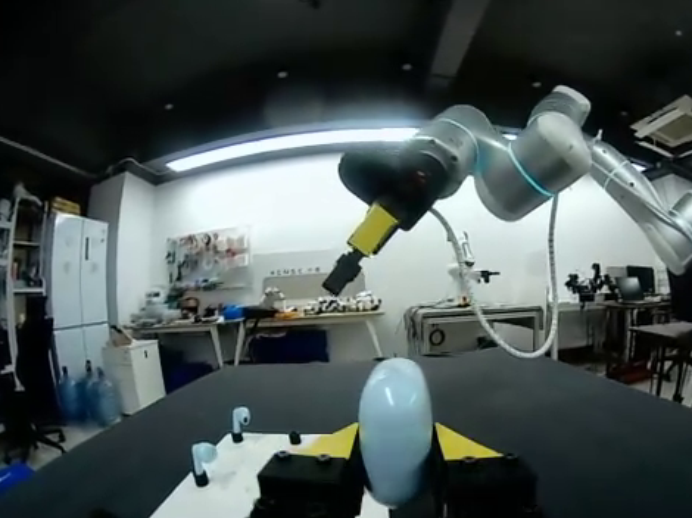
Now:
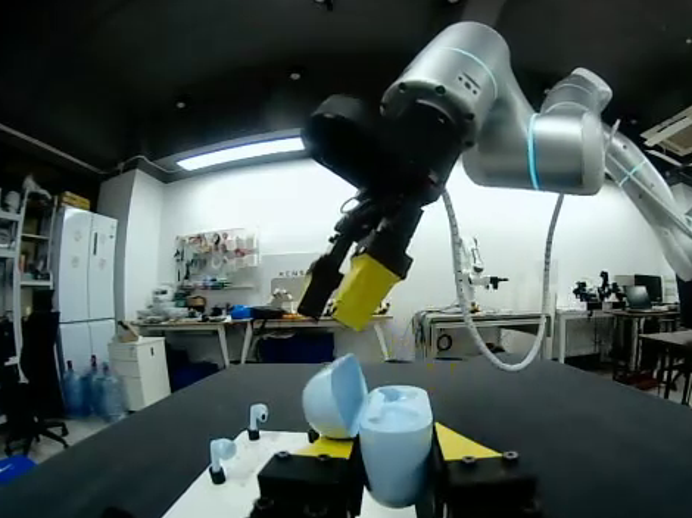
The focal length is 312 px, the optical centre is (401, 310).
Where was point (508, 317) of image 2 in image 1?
[500, 310]
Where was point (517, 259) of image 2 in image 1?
[508, 252]
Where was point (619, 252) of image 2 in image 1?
[609, 244]
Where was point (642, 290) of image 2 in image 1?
[634, 281]
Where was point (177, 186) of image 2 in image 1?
[167, 187]
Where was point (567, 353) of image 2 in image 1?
[560, 346]
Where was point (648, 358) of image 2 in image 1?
[641, 349]
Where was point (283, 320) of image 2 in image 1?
[275, 319]
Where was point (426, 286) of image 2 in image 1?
[417, 280]
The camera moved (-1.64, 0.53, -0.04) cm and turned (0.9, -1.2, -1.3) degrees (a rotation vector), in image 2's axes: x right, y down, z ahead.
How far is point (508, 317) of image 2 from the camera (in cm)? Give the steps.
Match in image 1: (500, 310)
Lens distortion: small
Without the rotation = (500, 310) rotated by (-0.9, 1.2, 1.3) degrees = (507, 317)
Disparity in x = 507 − 508 = -1 px, too small to triangulate
Estimated depth ≈ 221.2 cm
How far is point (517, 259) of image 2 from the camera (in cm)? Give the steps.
Match in image 1: (508, 252)
Lens distortion: small
Without the rotation = (508, 252) rotated by (-0.9, 1.2, 1.3) degrees = (516, 259)
Disparity in x = 516 − 517 = -1 px, too small to triangulate
Estimated depth ≈ 315.5 cm
